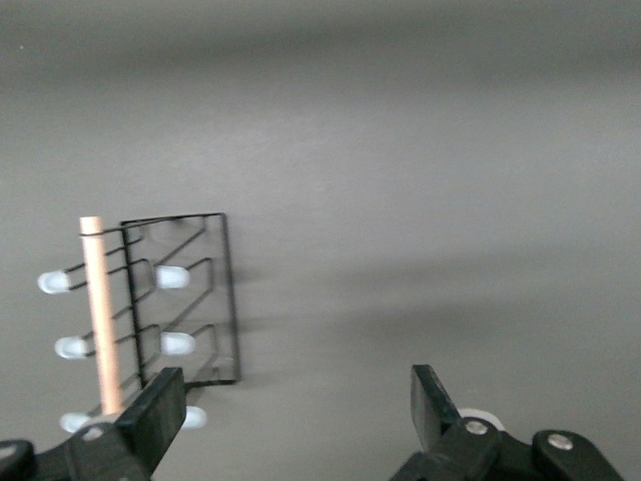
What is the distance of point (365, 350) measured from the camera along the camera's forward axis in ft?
1.673

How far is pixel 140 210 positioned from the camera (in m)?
0.494

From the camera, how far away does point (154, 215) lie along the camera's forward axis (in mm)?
495

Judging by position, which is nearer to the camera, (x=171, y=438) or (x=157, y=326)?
(x=171, y=438)

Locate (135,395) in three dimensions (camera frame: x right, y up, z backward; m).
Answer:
(-0.250, -0.200, -0.513)

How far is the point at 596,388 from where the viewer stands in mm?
510

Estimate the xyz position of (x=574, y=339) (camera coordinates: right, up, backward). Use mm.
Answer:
(327, -123, -502)

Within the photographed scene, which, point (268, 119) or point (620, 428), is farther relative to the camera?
point (620, 428)

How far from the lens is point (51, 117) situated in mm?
482

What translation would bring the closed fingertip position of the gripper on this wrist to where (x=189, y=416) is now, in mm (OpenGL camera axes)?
(-143, -134, -278)

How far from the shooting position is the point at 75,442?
0.335 ft

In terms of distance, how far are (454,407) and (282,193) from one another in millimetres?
398

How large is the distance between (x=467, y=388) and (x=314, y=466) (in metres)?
0.234

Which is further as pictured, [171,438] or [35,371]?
[35,371]

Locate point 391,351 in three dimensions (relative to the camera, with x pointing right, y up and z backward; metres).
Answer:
(0.089, -0.140, -0.509)

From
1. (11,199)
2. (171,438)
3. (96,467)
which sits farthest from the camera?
(11,199)

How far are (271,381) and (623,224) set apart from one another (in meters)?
0.493

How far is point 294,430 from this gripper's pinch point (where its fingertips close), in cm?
41.0

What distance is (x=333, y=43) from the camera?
0.466 meters

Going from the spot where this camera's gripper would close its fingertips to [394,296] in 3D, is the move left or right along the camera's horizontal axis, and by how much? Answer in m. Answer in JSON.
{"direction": "right", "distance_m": 0.101}

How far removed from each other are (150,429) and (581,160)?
53.9cm

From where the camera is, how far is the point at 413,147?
47.8 cm

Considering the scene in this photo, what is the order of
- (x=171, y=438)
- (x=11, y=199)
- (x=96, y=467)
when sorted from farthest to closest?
(x=11, y=199)
(x=171, y=438)
(x=96, y=467)

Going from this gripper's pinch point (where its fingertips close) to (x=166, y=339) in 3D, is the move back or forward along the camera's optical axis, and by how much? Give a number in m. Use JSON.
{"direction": "forward", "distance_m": 0.193}

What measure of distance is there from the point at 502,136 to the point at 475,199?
8.3cm

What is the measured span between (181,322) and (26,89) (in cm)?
34.8

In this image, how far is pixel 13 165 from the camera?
49.0 centimetres
